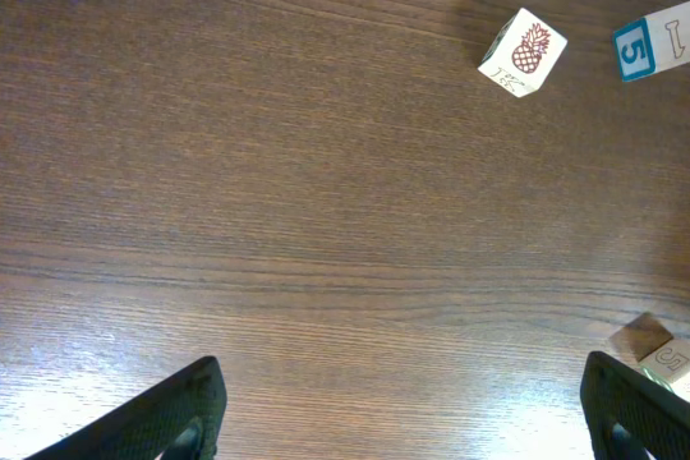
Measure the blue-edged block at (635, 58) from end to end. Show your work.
Real span ≈ 3.0 cm
Opposite edges: (628, 25), (640, 77)
Apparent span = √((640 − 628)² + (77 − 25)²) = 53 px
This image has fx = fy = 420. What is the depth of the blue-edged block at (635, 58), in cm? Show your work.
Distance = focal length × real span ÷ apparent span = 420 × 3.0 ÷ 53 = 23.8 cm
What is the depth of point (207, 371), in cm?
8.8
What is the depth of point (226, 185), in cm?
23.8
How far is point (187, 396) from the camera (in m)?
0.079
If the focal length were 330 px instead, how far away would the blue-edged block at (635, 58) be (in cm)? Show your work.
Distance = focal length × real span ÷ apparent span = 330 × 3.0 ÷ 53 = 18.7 cm
